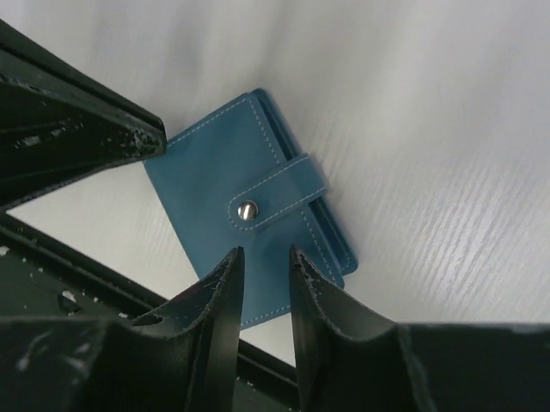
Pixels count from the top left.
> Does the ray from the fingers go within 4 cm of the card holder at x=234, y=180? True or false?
true
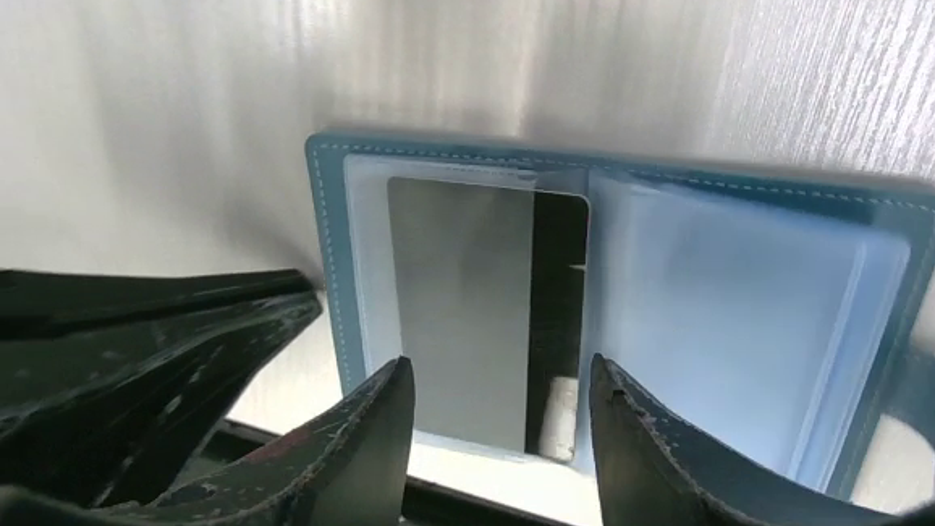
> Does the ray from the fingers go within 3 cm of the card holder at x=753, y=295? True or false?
false
